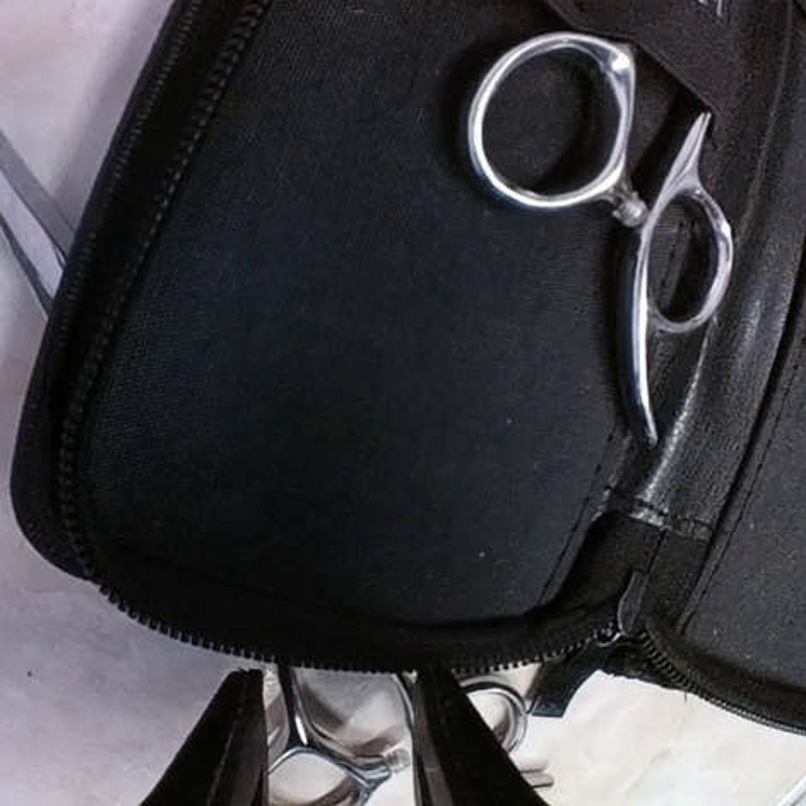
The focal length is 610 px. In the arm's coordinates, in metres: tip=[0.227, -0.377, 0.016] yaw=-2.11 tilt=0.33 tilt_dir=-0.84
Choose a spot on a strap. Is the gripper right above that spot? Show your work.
Strap: at (657, 17)
Spot straight below the gripper: (331, 664)
Offset right in the image ≈ 0.055 m
Offset up in the image ≈ 0.114 m
Image right, in the arm's axes = (cos(yaw), sin(yaw)) = (cos(-2.11), sin(-2.11)) = (-0.513, -0.858)
Image up, in the arm's axes = (-sin(yaw), cos(yaw)) = (0.858, -0.513)
Move = offset right · image right + offset up · image up = 0.055 · (-0.513, -0.858) + 0.114 · (0.858, -0.513) = (0.070, -0.106) m
Goal = tip + move = (0.227, -0.377) + (0.070, -0.106) = (0.297, -0.483) m
Distance to move = √(0.070² + (-0.106)²) = 0.127 m
Lined up (within 0.02 m)? 0.127 ≥ 0.02, so no
